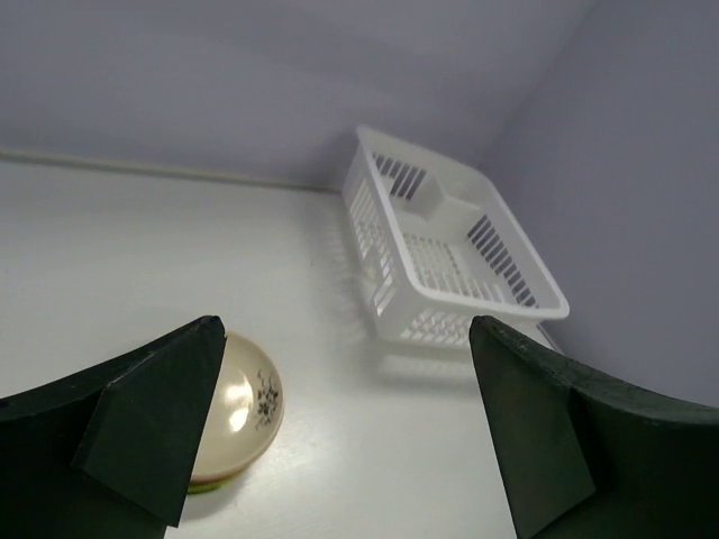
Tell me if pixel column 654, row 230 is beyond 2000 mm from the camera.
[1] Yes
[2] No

2

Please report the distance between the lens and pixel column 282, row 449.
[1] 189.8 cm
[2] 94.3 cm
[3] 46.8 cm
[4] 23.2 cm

3

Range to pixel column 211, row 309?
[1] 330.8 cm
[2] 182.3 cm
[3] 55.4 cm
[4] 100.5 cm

3

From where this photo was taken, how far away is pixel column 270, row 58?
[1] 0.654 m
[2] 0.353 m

1

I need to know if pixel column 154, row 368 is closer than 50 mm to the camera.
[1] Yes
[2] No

2

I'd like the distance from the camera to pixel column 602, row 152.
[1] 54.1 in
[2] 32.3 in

2

